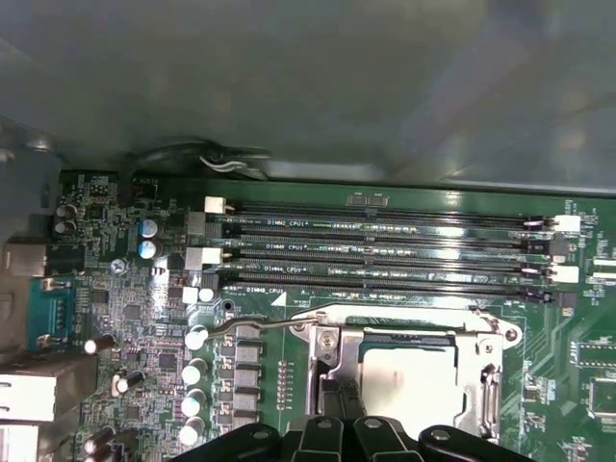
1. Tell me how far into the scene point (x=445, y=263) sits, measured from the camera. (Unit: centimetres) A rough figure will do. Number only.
17
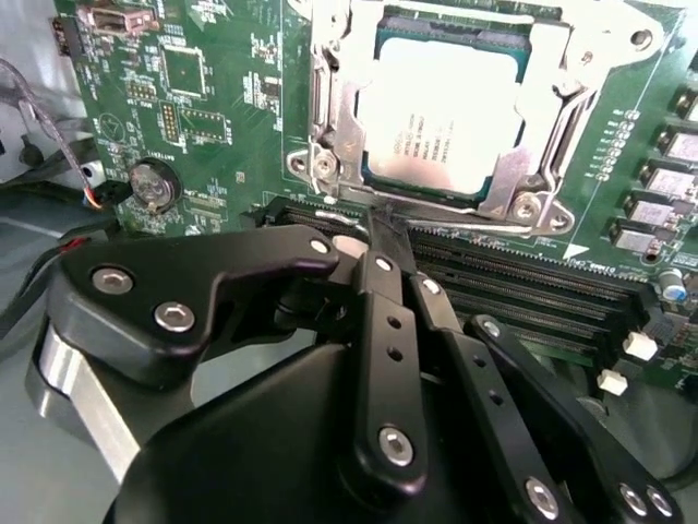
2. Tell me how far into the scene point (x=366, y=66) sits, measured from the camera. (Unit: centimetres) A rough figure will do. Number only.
13
